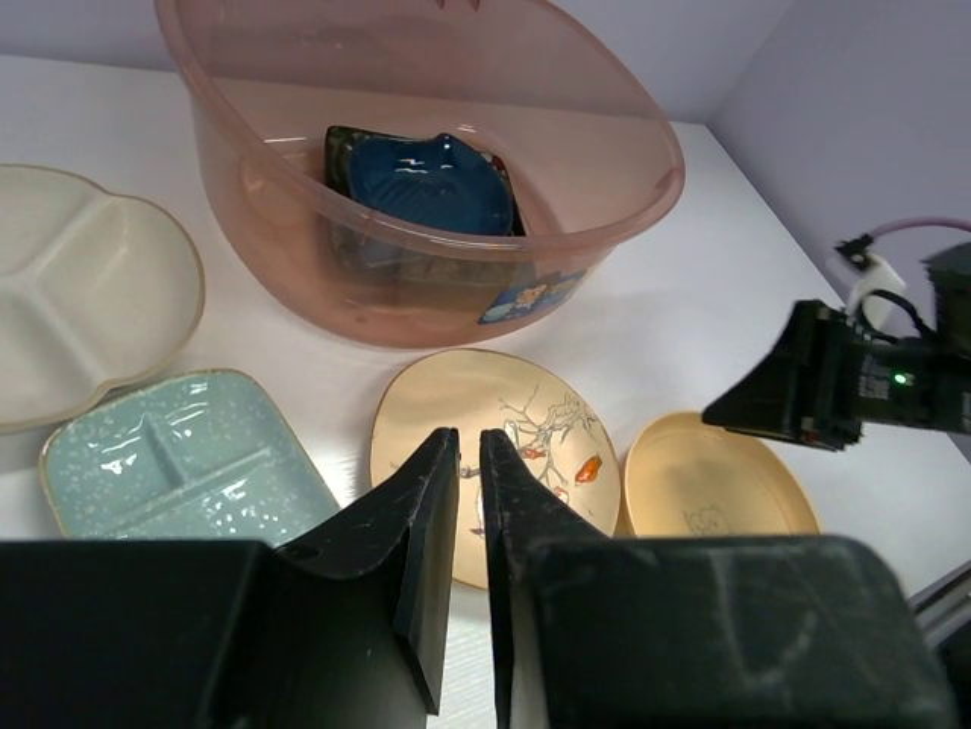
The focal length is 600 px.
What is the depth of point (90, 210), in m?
0.417
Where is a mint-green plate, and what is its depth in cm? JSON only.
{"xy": [193, 456], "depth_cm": 37.3}
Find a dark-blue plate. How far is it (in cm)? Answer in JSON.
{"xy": [436, 183], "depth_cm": 57.0}
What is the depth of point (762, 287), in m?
0.748
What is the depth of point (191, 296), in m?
0.415
